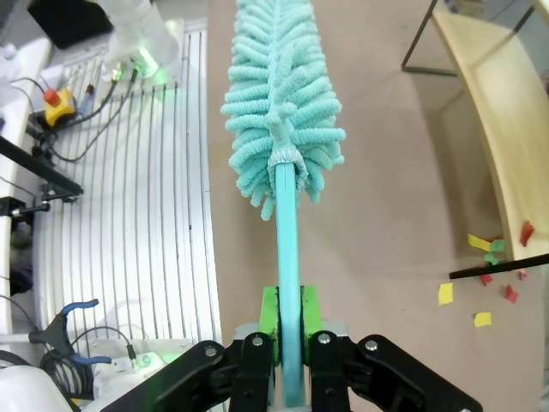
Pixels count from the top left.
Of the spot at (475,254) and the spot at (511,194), the spot at (475,254) is lower.
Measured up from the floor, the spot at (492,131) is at 16cm.
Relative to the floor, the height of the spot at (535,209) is 16cm.
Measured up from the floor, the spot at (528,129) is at 16cm.
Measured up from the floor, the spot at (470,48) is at 16cm.
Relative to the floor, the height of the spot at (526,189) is 16cm.
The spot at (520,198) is 16cm above the floor.
